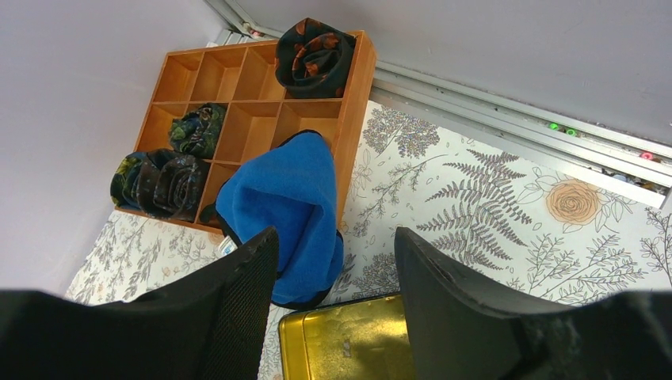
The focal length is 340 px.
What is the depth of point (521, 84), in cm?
36.1
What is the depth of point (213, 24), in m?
0.58
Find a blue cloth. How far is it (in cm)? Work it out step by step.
Location: (278, 193)
Edges: (258, 157), (335, 279)
Span in pixels = sqrt((335 - 258)**2 + (279 - 157)**2) = 144 px
Actual span ~ 13.7 cm
Distance = focal length * actual span / span in pixels = 340 * 13.7 / 144 = 32.3 cm
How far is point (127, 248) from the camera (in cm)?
54.1
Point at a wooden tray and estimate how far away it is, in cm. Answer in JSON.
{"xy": [223, 74], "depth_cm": 53.4}
